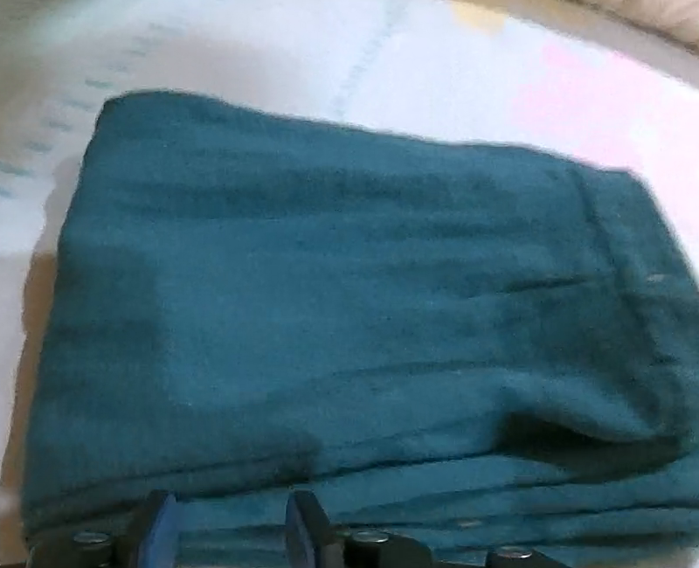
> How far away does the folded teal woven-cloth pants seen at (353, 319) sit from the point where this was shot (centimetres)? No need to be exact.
26 centimetres.
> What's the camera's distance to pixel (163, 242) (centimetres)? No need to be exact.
27 centimetres.
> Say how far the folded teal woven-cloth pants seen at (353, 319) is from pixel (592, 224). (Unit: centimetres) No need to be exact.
13 centimetres.
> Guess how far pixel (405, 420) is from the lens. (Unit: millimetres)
216 millimetres.
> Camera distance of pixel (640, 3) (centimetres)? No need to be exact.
65 centimetres.
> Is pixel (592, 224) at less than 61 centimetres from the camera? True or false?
True.
